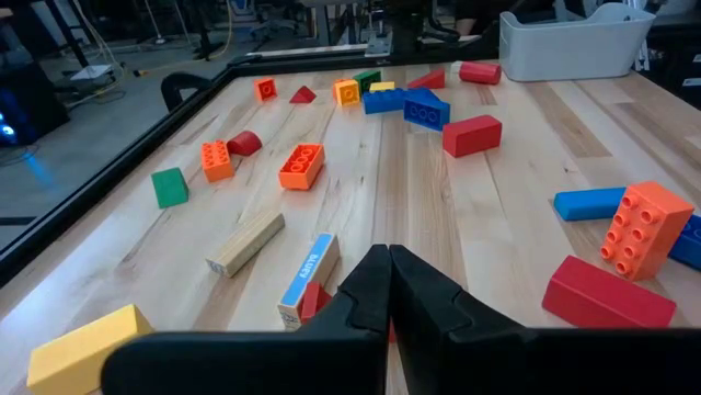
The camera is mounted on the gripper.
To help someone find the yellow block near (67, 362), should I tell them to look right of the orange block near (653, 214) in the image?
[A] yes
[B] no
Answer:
[B] no
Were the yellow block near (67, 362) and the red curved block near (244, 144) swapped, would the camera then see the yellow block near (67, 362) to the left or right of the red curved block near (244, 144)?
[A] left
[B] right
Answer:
[B] right
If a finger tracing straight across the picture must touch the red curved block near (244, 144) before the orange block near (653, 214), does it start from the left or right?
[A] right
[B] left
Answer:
[B] left
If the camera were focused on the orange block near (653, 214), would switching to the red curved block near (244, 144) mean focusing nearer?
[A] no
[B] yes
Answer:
[A] no
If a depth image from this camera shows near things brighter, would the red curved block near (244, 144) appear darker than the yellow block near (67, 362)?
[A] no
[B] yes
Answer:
[B] yes
